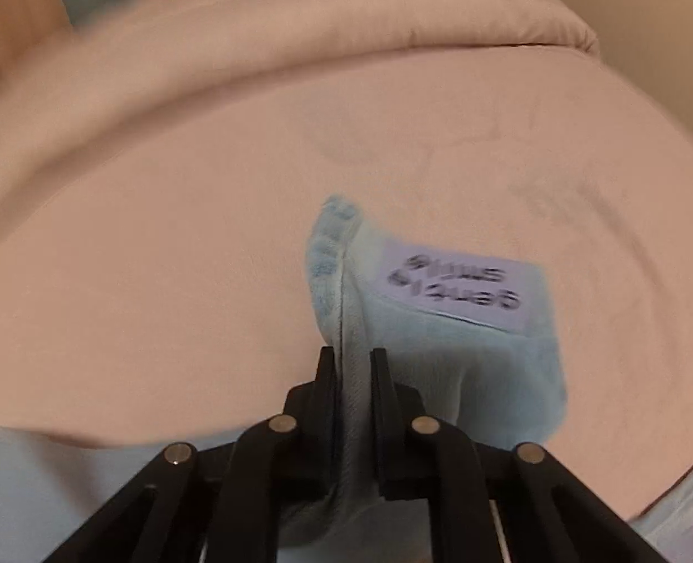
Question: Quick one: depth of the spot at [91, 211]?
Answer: Approximately 0.285 m.

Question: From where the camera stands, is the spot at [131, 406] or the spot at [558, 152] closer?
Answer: The spot at [131, 406].

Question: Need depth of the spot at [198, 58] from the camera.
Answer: Approximately 0.319 m.

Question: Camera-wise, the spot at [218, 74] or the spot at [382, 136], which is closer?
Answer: The spot at [382, 136].

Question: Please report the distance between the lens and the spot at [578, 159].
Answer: Approximately 0.256 m.

